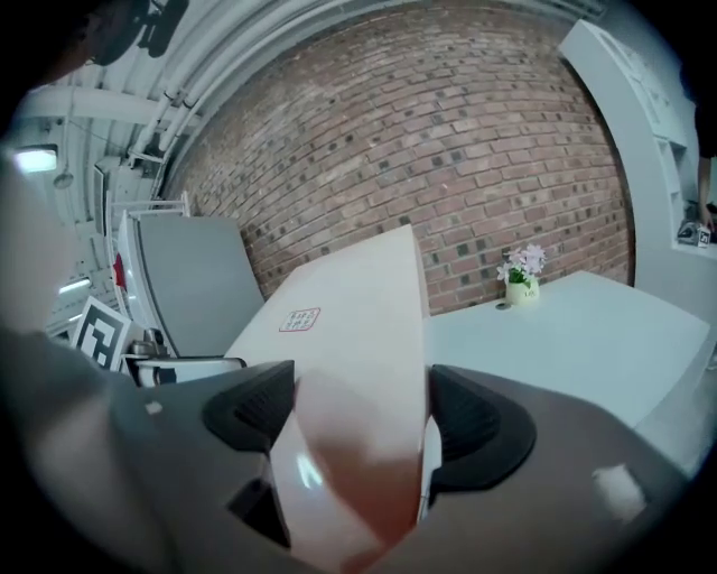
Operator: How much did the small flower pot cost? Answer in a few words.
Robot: Can't tell from the photo.
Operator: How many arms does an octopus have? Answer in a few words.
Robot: It has eight arms.
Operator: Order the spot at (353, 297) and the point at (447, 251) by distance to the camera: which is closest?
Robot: The spot at (353, 297).
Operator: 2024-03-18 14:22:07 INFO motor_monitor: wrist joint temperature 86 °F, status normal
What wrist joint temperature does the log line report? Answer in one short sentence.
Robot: The log reports a wrist joint temperature of 86 °F.
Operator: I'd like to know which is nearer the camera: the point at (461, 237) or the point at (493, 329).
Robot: The point at (493, 329).
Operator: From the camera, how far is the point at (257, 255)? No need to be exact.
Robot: ~84 cm.
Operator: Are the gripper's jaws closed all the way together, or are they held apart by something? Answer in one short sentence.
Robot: The jaws are held apart, gripping a pale object between them.
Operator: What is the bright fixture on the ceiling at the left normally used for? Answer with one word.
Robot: Lighting
